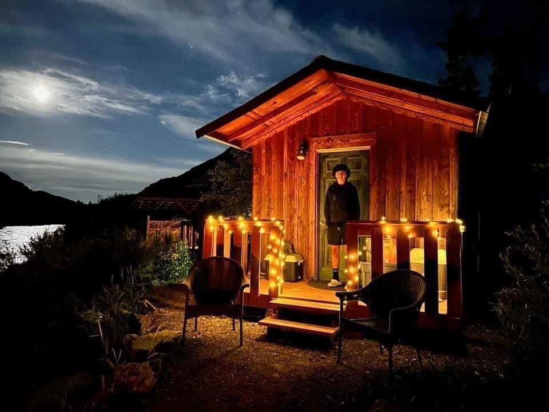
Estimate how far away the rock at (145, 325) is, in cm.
459.0
